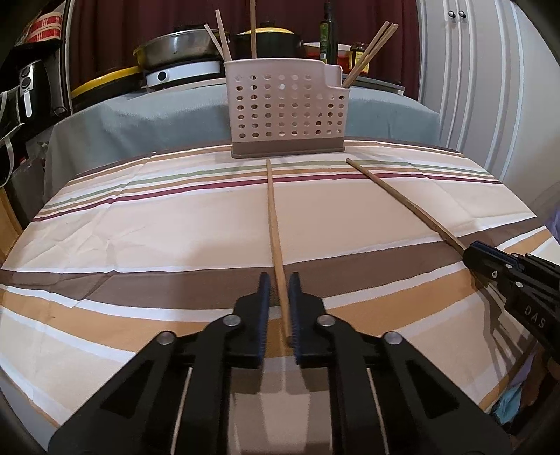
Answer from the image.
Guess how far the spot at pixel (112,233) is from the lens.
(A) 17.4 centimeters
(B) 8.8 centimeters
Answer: (A) 17.4 centimeters
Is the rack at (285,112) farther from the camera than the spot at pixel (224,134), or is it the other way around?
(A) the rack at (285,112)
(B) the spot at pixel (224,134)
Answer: (B) the spot at pixel (224,134)
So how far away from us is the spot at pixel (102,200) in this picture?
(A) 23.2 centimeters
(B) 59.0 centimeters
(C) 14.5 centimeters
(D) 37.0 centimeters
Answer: (A) 23.2 centimeters
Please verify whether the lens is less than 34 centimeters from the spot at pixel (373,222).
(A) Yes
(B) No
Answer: (A) Yes
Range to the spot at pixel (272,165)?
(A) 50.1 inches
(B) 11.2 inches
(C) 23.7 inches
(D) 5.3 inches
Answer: (B) 11.2 inches
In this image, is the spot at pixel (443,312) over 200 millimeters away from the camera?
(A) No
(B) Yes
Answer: (A) No
